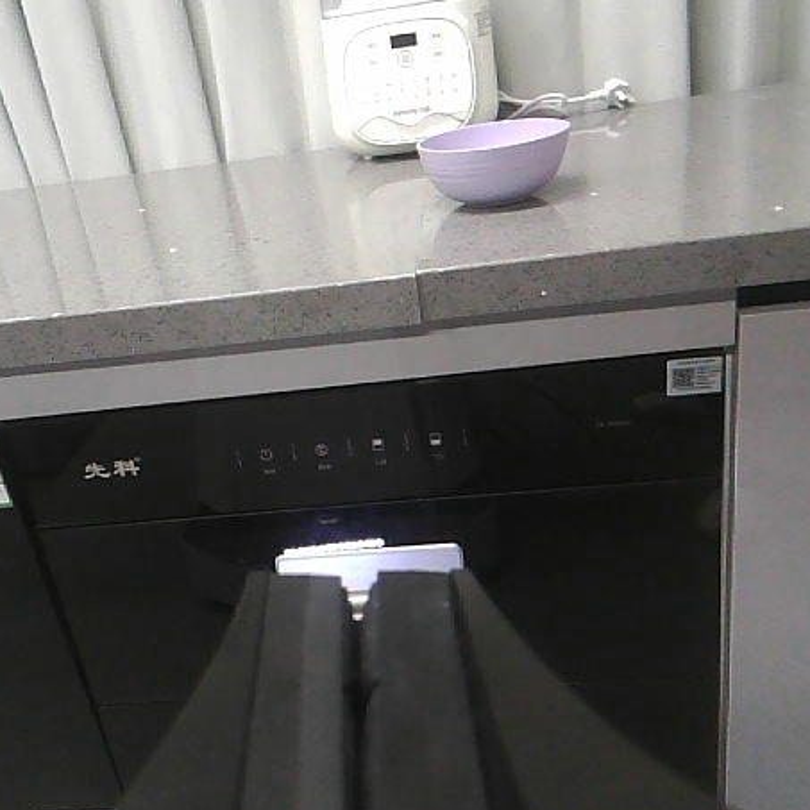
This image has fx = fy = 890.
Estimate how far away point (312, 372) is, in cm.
70.4
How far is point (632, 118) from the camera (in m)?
1.092
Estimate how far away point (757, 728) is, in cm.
79.7
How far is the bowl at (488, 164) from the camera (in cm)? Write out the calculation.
True size: about 11.7 cm
Opposite edges: (426, 173), (562, 154)
Apparent size = sqrt((562 - 426)^2 + (173 - 154)^2) = 137 px
Depth = focal length * true size / apparent size = 890 * 11.7 / 137 = 76.0 cm
